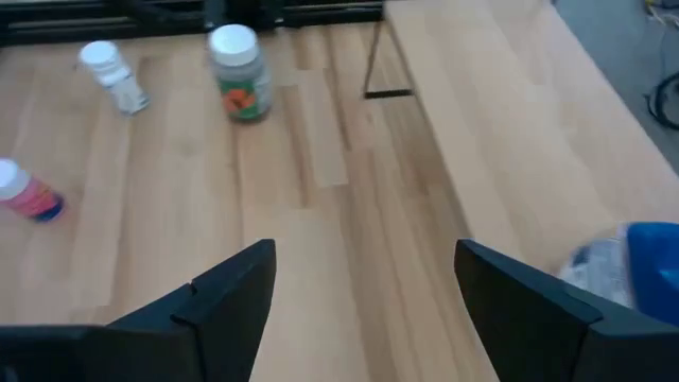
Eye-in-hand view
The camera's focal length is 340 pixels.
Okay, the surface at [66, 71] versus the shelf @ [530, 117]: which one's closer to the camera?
the shelf @ [530, 117]

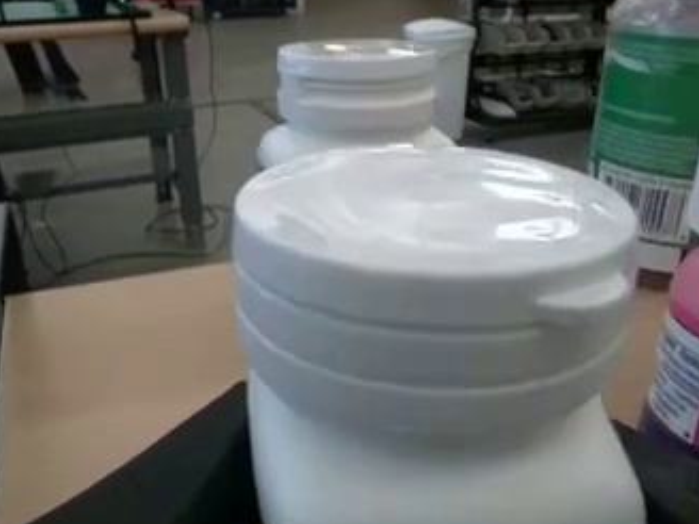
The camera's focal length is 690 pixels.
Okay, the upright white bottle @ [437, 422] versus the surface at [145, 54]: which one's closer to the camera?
the upright white bottle @ [437, 422]

